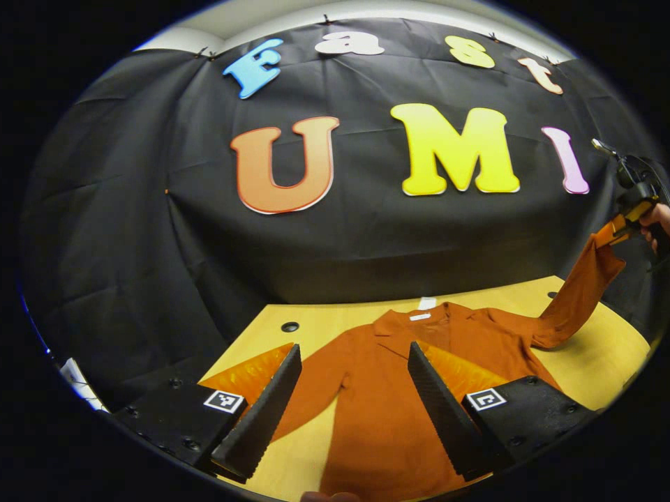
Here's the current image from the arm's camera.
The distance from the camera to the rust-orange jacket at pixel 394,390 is 295 millimeters.
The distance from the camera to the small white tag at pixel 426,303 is 588 millimeters.
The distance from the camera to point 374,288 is 621 millimeters.
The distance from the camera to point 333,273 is 612 millimeters.
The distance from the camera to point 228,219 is 583 millimeters.
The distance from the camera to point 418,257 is 553 millimeters.
